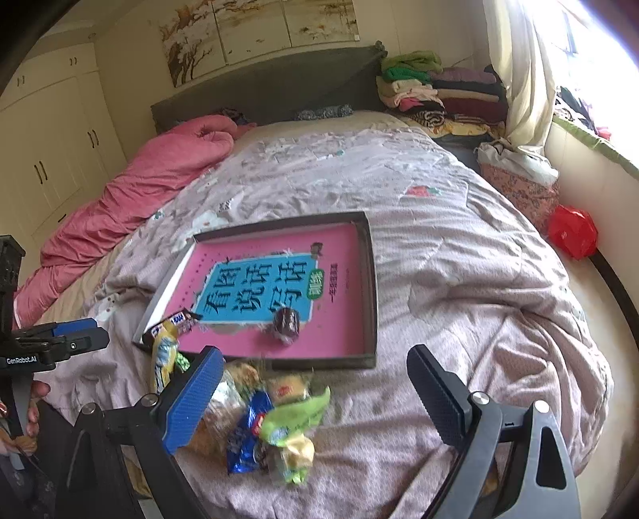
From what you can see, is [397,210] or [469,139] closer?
[397,210]

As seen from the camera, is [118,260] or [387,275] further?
[118,260]

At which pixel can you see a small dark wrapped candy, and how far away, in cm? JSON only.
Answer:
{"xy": [286, 321], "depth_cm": 23.8}

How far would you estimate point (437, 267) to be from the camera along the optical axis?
259 millimetres

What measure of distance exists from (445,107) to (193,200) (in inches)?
63.26

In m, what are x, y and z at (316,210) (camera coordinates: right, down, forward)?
(-0.001, -0.129, 0.447)

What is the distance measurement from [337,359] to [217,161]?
99.2 centimetres

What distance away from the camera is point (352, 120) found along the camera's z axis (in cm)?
125.3

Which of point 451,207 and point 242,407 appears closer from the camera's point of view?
point 242,407

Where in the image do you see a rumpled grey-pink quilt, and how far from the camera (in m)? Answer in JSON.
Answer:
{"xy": [459, 304], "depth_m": 0.254}

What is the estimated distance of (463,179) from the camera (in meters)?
0.459

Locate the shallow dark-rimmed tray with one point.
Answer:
(370, 288)

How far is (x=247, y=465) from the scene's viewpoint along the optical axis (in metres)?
0.135

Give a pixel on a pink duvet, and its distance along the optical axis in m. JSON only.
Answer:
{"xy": [132, 200], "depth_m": 0.605}

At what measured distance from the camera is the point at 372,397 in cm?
19.5

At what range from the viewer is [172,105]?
154.3 cm

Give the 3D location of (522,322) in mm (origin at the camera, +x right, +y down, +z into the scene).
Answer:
(242, 51, 209)

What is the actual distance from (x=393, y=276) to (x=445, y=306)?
74mm

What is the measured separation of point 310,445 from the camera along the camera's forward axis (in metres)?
0.162

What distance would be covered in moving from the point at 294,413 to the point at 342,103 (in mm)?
2041

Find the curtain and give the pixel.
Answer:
[519, 80]

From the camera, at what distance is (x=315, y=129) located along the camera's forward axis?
119.3 cm

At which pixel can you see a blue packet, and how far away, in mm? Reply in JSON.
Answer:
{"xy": [248, 435], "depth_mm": 144}
